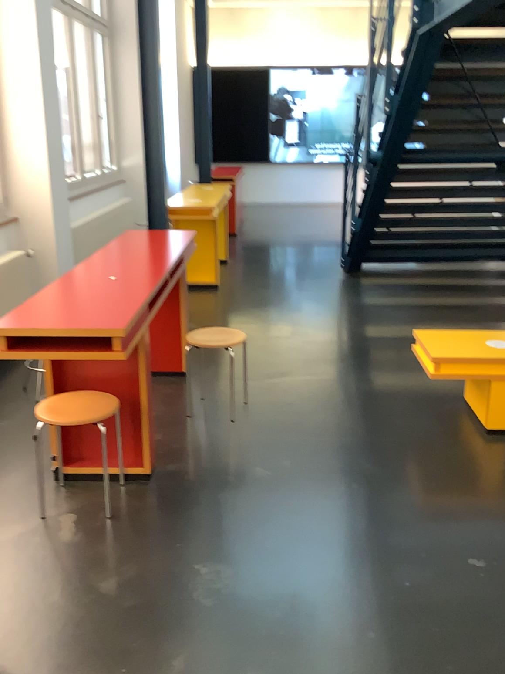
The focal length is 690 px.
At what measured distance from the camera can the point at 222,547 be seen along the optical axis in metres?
2.74

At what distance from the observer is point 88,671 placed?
213 centimetres

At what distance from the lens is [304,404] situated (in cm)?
412

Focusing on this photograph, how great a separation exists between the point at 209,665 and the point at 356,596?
0.59 meters

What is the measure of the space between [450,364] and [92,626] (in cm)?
223

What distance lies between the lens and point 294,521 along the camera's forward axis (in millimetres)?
2921

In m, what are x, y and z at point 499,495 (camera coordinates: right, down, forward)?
(1.11, 0.71, 3.11)

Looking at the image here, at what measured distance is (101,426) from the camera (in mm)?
3262

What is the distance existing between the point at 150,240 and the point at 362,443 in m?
1.77

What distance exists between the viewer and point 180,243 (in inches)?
167

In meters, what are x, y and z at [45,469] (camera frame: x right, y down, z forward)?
(-0.99, 0.63, 3.35)

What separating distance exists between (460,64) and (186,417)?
2.90 m

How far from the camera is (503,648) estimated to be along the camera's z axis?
2.20 meters

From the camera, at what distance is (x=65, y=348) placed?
2567 millimetres

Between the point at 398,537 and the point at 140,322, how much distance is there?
1.34 meters

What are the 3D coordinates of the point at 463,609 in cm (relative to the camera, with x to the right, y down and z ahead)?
(72, 93, 238)

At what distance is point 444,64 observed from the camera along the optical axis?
4.57 m

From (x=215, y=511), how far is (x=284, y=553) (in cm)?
42
